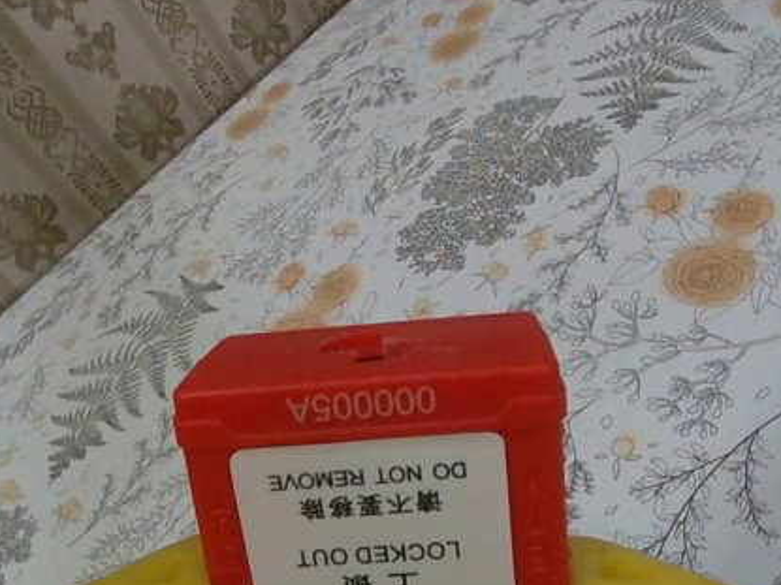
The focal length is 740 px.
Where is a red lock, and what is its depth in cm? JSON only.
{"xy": [379, 463], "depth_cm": 7.2}
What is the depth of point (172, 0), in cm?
62.2
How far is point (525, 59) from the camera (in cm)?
51.0
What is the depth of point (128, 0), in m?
0.60
